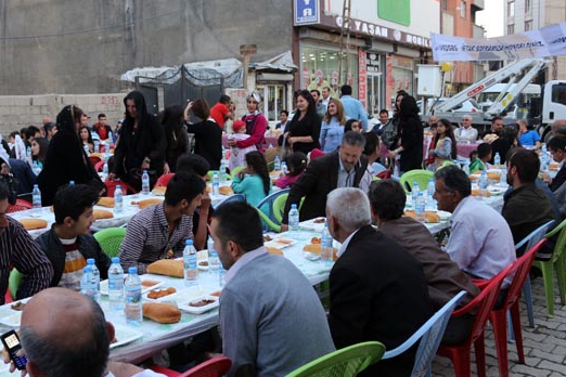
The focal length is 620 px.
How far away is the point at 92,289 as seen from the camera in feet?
11.5

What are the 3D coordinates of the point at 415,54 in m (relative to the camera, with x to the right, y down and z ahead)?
(6.46, -6.53, 30.29)

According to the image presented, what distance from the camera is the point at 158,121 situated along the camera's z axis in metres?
7.61

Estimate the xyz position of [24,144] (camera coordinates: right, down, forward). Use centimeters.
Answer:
(-483, -82, 1127)

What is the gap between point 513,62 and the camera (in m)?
21.9

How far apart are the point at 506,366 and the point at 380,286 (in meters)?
1.94

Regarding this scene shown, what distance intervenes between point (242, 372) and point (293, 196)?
3544mm

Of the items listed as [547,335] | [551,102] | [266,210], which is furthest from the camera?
[551,102]

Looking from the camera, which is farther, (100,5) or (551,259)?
(100,5)

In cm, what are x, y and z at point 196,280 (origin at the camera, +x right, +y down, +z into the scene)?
(-55, 59, 392)

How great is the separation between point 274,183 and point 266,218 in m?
2.29

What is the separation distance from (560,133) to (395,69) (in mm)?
19652

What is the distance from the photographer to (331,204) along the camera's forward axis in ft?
11.6

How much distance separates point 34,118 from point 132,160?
881 centimetres

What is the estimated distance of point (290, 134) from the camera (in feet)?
33.1

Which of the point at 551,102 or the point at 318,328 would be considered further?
the point at 551,102

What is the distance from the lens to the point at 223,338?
2.68 m

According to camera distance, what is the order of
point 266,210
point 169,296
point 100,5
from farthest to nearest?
point 100,5, point 266,210, point 169,296

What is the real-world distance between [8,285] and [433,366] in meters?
3.08

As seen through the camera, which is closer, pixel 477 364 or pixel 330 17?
pixel 477 364

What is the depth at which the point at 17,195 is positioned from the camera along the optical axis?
7148 mm

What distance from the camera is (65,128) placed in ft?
20.8

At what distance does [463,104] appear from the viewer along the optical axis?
22633mm
